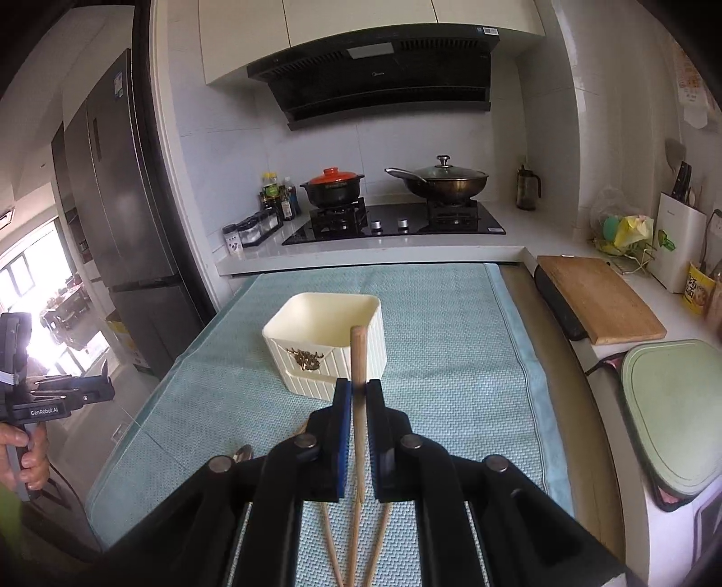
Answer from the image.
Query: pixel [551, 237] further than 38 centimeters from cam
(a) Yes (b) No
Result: a
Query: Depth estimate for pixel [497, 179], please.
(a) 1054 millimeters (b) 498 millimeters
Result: a
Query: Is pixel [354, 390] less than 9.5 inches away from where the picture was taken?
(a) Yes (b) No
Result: a
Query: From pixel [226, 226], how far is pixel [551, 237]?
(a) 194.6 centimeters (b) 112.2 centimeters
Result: b
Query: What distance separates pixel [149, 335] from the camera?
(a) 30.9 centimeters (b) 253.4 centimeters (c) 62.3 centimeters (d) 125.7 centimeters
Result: d
